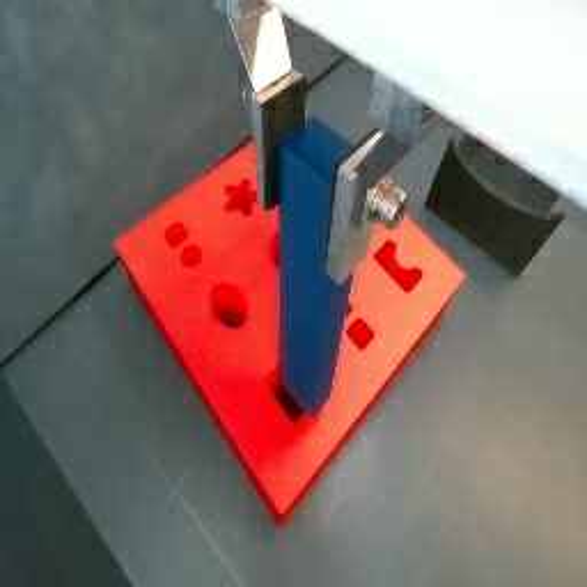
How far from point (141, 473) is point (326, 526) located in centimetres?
15.4

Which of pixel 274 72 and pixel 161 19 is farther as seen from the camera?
pixel 161 19

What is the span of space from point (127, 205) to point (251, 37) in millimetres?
293

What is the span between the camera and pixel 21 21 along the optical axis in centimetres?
31.3

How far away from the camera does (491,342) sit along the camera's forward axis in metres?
0.361

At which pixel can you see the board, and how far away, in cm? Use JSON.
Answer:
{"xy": [218, 379], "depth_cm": 27.7}

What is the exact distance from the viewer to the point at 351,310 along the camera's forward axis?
30.8cm

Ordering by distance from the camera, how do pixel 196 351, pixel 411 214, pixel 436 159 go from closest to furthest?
pixel 196 351 < pixel 411 214 < pixel 436 159

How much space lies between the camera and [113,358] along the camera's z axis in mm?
332

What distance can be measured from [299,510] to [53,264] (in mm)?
281

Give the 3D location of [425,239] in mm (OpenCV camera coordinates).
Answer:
(134, -41, 345)

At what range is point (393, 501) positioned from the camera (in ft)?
0.965

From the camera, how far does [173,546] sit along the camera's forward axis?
0.893 ft

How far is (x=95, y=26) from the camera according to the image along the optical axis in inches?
13.60

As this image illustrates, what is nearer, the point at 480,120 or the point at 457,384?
the point at 480,120

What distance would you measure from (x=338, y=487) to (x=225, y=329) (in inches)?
5.32

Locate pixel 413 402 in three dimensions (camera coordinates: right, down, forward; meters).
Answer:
(0.117, 0.074, 0.330)

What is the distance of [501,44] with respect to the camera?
6.3 centimetres
